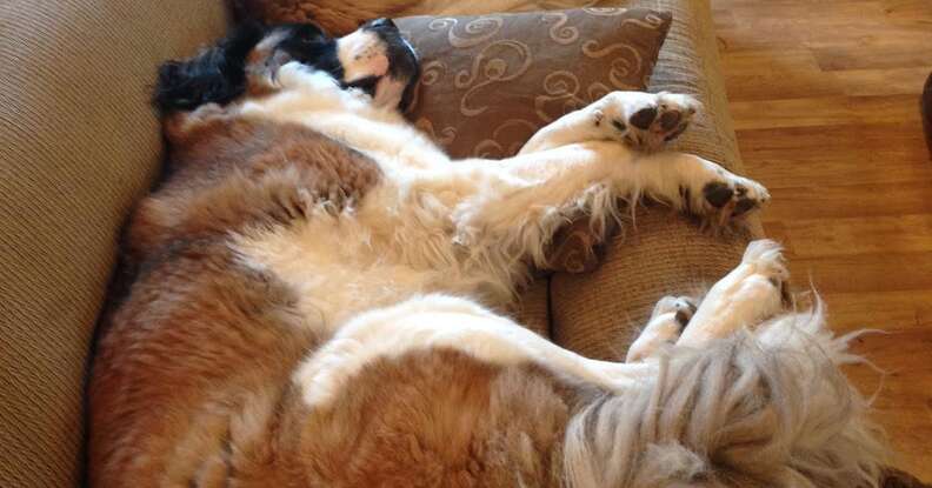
What's the z-distance of the brown pillow at [525, 69] from the camera?
(1) 76 cm
(2) 150 cm
2

